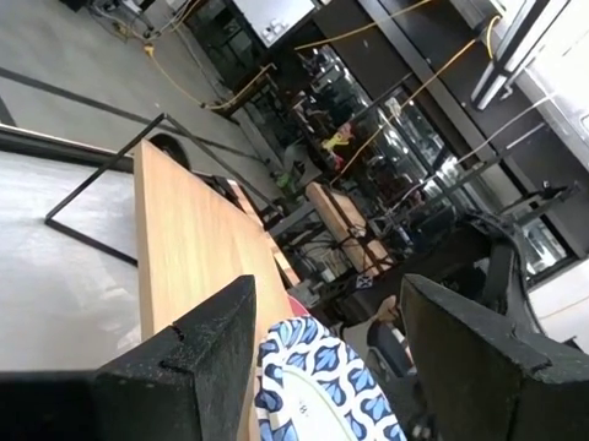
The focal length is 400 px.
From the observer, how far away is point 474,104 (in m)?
4.295

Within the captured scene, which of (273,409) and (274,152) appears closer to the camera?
(273,409)

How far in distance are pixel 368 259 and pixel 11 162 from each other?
206.9cm

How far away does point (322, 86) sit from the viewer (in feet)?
14.498

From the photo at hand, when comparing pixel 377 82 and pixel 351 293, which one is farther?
pixel 377 82

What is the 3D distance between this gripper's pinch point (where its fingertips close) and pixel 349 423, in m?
0.219

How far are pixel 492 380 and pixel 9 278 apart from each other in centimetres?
40.0

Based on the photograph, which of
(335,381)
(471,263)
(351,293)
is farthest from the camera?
(351,293)

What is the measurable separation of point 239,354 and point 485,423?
0.047 meters

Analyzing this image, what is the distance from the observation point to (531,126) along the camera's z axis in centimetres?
420.4

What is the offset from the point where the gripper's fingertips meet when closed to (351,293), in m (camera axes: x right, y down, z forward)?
(0.106, 0.128, 0.698)

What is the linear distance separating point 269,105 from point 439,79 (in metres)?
1.920

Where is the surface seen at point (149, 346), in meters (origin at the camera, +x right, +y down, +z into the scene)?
(-0.024, 0.021, 0.066)

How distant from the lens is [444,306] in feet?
0.270

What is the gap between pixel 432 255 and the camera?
0.728 m

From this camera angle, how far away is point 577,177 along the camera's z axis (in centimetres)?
411.7

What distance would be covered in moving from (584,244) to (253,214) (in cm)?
441.0

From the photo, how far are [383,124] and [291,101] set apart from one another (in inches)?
41.81

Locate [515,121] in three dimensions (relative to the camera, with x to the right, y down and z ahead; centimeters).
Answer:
(235.7, -105.1, 422.0)

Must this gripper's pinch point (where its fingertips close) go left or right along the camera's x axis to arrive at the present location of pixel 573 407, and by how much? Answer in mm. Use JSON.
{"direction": "right", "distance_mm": 25}

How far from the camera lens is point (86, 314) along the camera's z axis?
391mm

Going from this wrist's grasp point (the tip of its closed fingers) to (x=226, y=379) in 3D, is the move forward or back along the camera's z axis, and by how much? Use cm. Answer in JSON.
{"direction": "back", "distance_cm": 3.7}

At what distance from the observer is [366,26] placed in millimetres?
4382

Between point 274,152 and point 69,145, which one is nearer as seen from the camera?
point 69,145

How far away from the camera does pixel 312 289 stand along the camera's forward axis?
0.992 m

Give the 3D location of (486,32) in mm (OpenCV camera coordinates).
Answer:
(2023, -1984, 4178)

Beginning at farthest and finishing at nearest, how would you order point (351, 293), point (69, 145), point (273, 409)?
point (351, 293)
point (69, 145)
point (273, 409)
